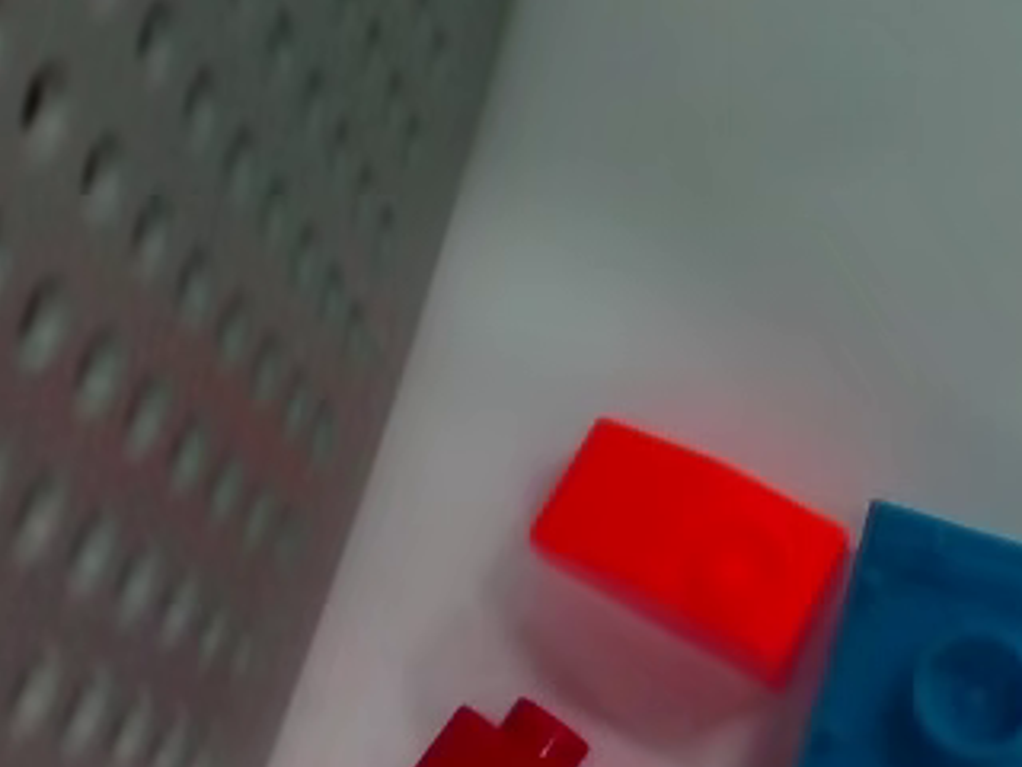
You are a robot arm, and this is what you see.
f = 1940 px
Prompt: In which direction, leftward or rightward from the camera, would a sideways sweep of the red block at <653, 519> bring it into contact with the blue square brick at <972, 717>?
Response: Rightward

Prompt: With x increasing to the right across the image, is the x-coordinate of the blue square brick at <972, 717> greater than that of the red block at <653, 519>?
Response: Yes

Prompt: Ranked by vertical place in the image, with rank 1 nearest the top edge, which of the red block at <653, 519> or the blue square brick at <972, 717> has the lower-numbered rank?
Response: The red block

